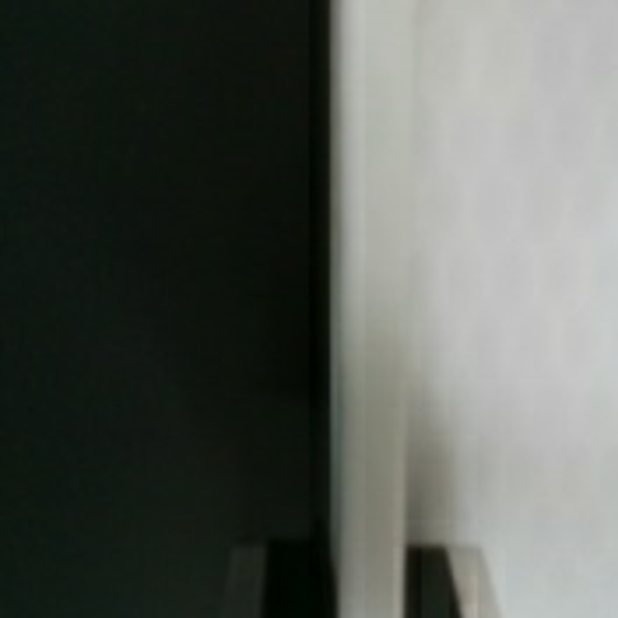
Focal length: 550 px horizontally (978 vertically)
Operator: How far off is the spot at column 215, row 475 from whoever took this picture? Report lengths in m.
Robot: Maybe 0.096m.
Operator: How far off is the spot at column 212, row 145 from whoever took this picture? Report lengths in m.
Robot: Maybe 0.085m.
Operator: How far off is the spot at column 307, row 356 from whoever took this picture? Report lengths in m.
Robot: Maybe 0.092m.
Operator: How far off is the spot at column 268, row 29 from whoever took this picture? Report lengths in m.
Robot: Maybe 0.082m.
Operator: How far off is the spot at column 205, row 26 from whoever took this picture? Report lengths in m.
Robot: Maybe 0.082m.
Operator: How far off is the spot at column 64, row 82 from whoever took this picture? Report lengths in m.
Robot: Maybe 0.085m.
